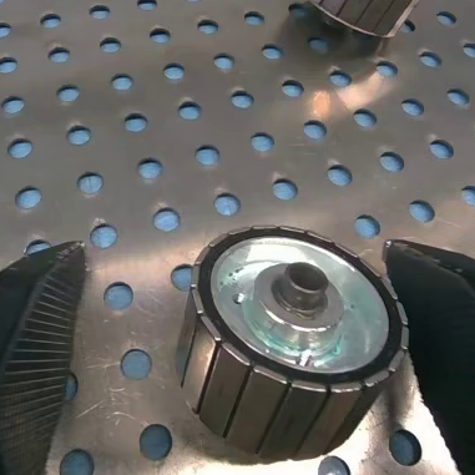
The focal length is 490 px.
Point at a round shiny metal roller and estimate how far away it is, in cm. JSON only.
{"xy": [293, 338], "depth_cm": 8.5}
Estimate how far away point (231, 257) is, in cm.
9.4
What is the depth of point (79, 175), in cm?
13.3
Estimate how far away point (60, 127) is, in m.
0.141
